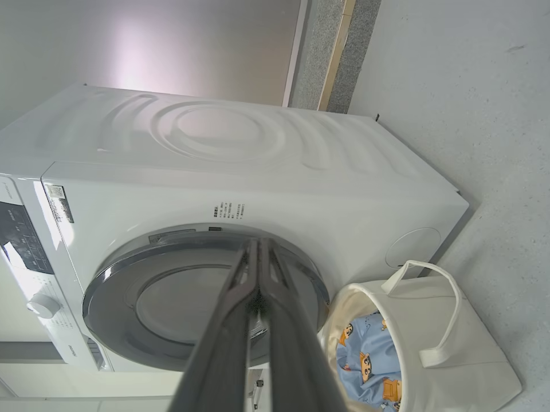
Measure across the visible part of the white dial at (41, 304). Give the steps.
Physical size ≈ 5.4 cm
Opposite edges: (32, 297), (54, 314)
Size in pixels = √((54 − 32)² + (314 − 297)²) = 28 px
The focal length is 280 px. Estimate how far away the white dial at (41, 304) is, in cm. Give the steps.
Distance from the camera = focal length × physical size ÷ size in pixels = 280 × 5.4 ÷ 28 = 54.0 cm
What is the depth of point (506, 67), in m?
0.476
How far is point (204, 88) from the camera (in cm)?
128.1
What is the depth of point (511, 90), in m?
0.466
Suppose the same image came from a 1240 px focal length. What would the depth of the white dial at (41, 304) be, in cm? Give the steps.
Distance from the camera = focal length × physical size ÷ size in pixels = 1240 × 5.4 ÷ 28 = 239.1 cm
